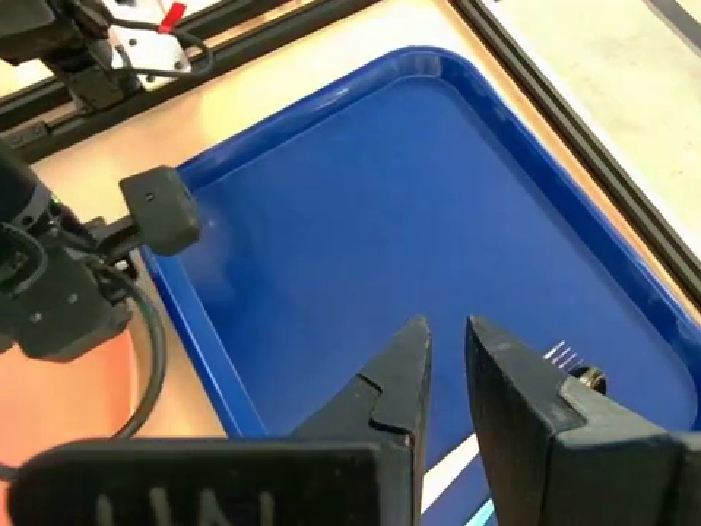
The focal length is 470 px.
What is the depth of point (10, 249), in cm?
25.7
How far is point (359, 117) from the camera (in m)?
0.497
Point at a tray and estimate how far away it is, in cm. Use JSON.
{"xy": [393, 209], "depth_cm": 46.2}
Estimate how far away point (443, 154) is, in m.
0.481
